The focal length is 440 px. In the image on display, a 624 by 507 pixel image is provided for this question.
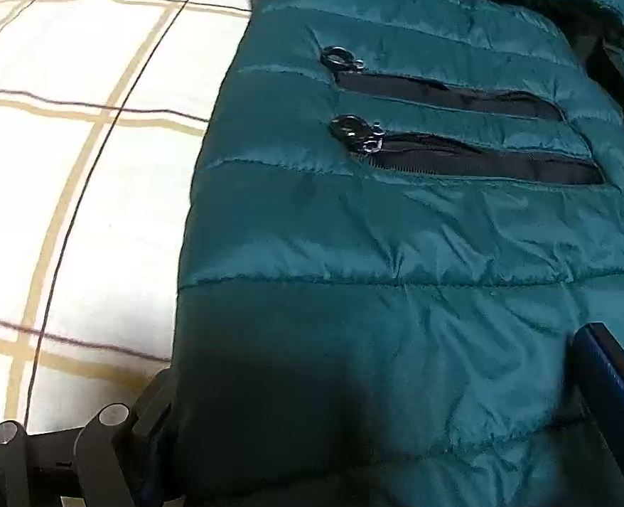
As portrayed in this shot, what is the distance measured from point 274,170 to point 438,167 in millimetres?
56

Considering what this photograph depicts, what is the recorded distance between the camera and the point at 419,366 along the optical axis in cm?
9.8

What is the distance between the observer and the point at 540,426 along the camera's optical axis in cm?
9.2

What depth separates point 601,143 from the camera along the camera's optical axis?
16.3 cm

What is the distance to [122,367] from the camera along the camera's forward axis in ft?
0.387

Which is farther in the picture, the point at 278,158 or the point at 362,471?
the point at 278,158

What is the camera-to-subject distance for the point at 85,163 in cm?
15.1

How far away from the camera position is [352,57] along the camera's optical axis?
0.171 m

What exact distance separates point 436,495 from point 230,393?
0.160 feet

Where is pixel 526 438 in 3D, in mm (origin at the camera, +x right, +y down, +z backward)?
(50, 47, -91)

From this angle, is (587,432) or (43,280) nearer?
(587,432)

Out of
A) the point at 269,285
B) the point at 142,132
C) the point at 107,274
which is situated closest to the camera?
the point at 269,285

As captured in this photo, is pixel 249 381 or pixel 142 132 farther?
pixel 142 132

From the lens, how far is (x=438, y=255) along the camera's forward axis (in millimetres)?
117

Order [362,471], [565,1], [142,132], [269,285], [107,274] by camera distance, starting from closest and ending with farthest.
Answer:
1. [362,471]
2. [269,285]
3. [107,274]
4. [142,132]
5. [565,1]

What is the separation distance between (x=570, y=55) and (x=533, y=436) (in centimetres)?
24.4

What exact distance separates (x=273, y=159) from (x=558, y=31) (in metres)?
0.247

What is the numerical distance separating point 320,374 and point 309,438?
0.58 inches

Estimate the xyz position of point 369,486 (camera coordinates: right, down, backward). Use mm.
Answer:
(10, 49, -82)

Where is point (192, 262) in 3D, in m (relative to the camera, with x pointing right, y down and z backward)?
(-0.031, 0.003, -0.111)

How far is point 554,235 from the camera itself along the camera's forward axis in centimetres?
12.3

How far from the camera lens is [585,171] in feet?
0.501

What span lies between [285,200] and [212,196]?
22 millimetres
